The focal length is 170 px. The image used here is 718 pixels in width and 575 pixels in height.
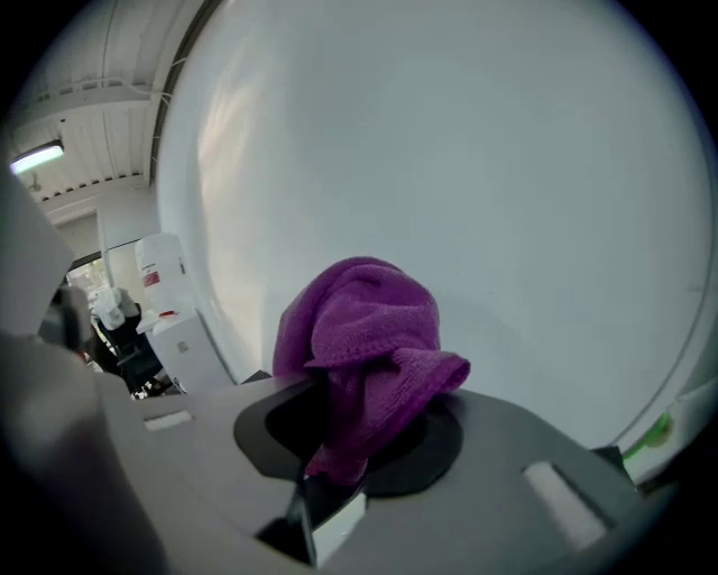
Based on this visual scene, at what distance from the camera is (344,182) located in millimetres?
138

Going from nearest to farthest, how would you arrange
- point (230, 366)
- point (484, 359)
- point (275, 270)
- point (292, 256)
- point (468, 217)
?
point (468, 217), point (484, 359), point (292, 256), point (275, 270), point (230, 366)

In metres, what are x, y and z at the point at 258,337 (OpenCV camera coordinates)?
(-0.225, 0.118, 0.339)

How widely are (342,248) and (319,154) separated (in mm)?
98

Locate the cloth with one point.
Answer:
(361, 336)

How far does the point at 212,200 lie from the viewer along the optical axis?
0.28 meters

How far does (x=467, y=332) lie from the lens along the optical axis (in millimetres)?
128

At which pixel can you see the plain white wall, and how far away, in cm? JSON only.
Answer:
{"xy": [484, 191], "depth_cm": 9.2}

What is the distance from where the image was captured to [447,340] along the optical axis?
13.8cm

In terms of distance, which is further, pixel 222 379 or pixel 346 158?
pixel 222 379

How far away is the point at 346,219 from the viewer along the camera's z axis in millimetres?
150

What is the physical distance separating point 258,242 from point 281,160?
121 mm

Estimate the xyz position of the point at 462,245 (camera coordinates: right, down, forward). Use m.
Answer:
(0.075, -0.029, 0.111)

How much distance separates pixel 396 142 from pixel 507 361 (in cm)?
20.6

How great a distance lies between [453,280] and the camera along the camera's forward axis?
12.1cm

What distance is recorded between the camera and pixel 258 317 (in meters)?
0.30

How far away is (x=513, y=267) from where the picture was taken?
0.316 ft

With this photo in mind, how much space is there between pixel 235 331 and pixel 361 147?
0.54 meters
